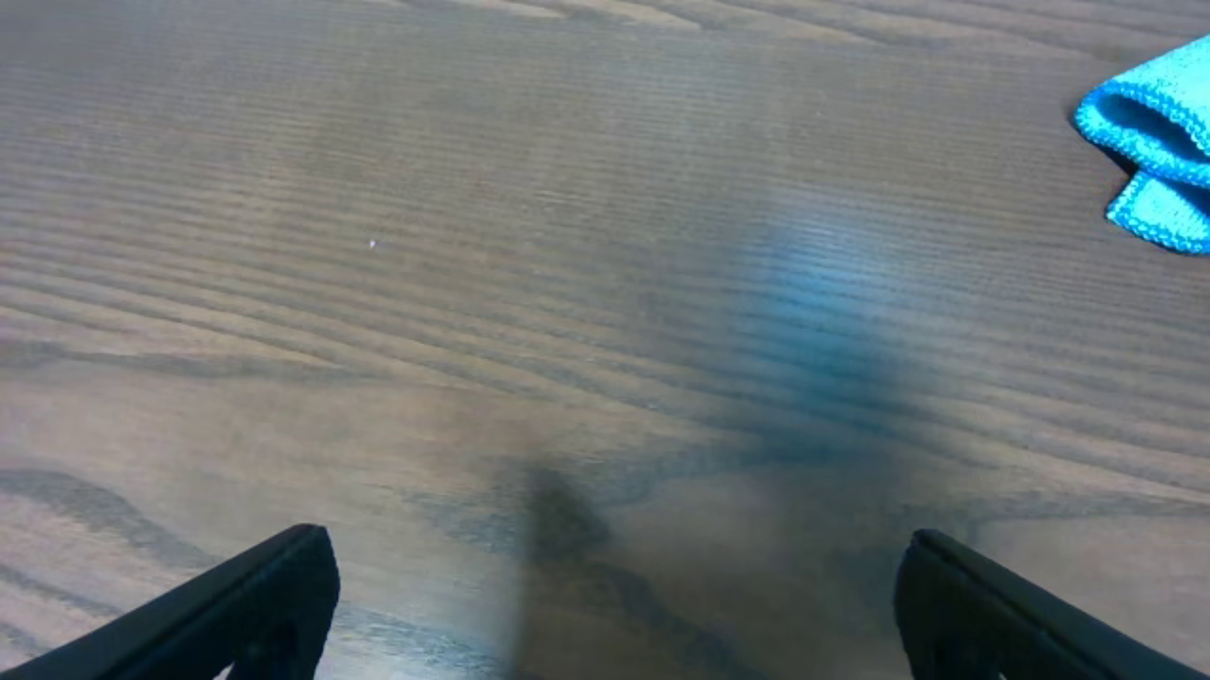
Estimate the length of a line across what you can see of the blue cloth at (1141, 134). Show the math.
Real size ~ 5.7 cm
Edge pixels: (1141, 65), (1141, 237)
Size in the image = 237 - 65 = 172 px
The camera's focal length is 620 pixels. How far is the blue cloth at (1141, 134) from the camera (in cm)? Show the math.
Distance = focal length * real size / size in the image = 620 * 5.7 / 172 = 20.5 cm
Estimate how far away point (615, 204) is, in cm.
22.8
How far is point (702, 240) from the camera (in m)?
0.219
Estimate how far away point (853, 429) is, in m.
0.185
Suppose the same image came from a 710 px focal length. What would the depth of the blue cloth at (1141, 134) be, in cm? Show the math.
Distance = focal length * real size / size in the image = 710 * 5.7 / 172 = 23.5 cm
